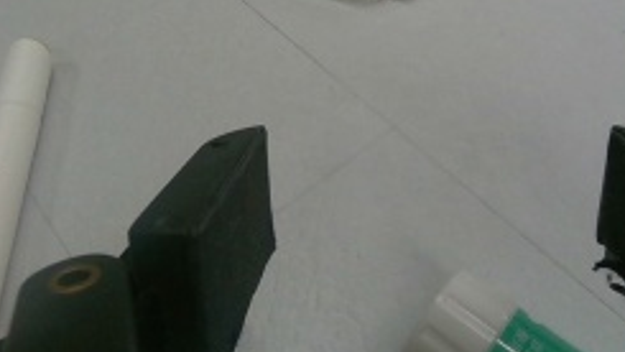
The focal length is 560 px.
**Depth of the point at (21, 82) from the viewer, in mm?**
173

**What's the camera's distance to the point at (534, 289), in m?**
0.139

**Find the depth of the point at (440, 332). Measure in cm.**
11.1

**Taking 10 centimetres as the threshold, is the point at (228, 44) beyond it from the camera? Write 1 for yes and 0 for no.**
1

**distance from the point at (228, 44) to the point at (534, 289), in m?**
0.127

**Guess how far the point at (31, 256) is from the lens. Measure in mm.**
154

